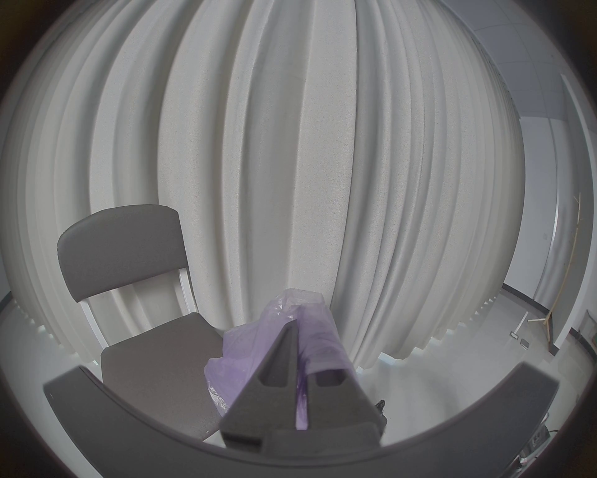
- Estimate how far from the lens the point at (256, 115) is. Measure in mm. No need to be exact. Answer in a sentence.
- The point at (256, 115) is at a depth of 265 mm.
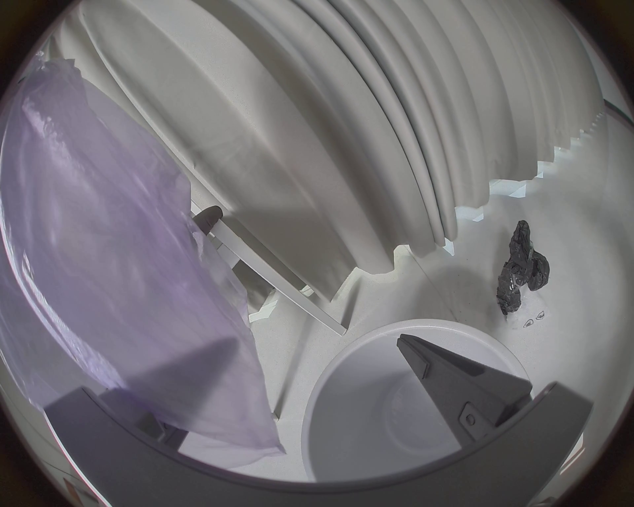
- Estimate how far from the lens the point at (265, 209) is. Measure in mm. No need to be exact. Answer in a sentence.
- The point at (265, 209) is at a depth of 374 mm.
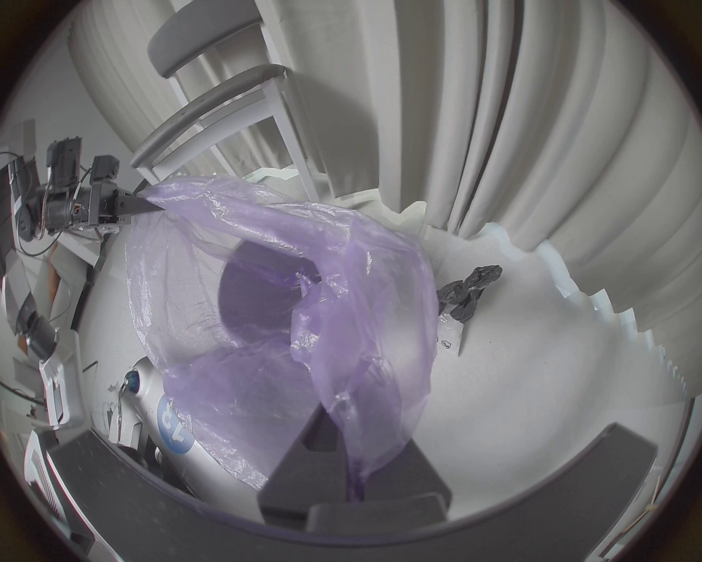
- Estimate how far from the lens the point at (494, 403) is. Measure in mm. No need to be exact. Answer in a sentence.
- The point at (494, 403) is at a depth of 313 mm.
